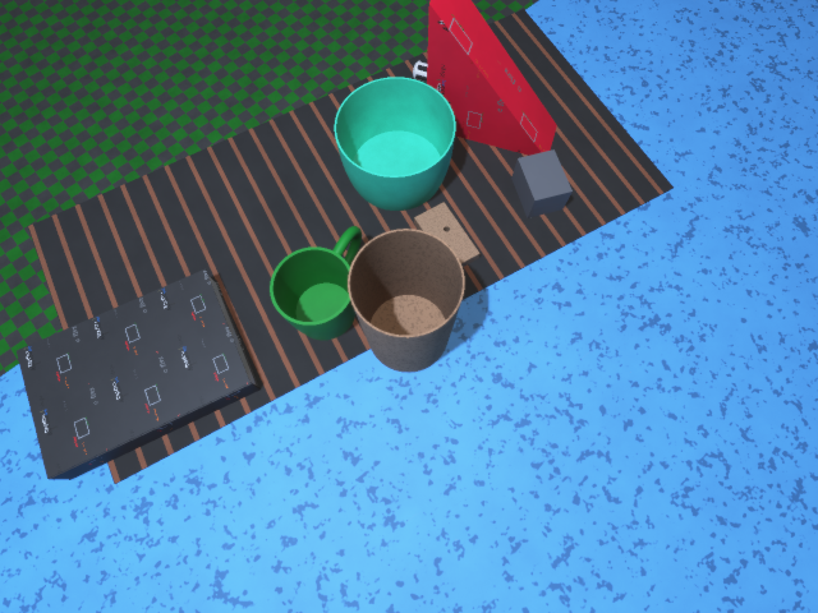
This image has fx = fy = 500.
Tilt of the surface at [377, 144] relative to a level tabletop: 0°
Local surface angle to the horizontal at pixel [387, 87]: 89°
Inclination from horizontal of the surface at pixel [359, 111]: 87°
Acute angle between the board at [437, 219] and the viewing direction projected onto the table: 29°
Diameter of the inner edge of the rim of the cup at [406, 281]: 82 mm
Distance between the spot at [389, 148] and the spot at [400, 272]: 181 mm
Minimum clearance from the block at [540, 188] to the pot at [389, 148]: 67 mm
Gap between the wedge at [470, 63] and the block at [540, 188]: 12 mm
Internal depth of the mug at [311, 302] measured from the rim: 66 mm
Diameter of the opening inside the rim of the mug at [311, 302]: 67 mm
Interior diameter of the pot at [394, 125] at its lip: 112 mm
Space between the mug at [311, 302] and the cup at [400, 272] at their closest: 8 mm
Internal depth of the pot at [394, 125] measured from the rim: 71 mm
